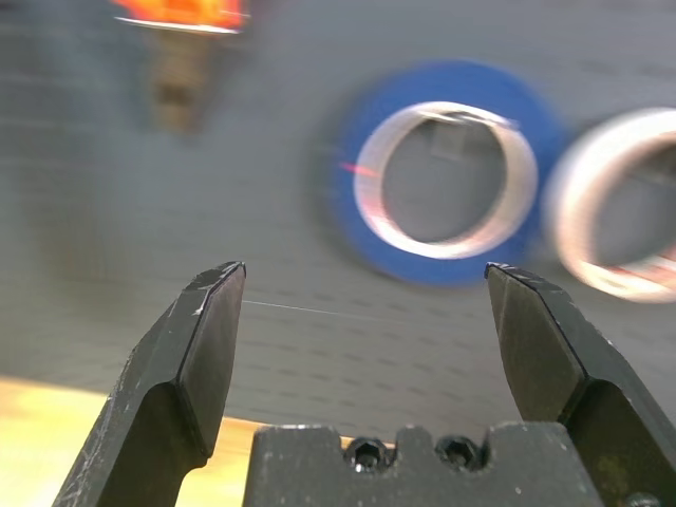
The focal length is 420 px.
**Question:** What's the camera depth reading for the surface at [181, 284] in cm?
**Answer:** The camera is 28.9 cm from the surface at [181, 284].

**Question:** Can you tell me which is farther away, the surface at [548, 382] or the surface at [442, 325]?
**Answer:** It's the surface at [442, 325].

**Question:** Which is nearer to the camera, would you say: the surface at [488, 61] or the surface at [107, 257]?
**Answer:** Should be the surface at [488, 61].

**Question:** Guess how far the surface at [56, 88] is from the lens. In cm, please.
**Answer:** About 24.0 cm.

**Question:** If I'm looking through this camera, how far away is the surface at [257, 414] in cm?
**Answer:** About 33.4 cm.

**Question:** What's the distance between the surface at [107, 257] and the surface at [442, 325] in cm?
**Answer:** That's roughly 23.3 cm.

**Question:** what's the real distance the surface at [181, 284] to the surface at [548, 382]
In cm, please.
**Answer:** They're about 25.0 cm apart.

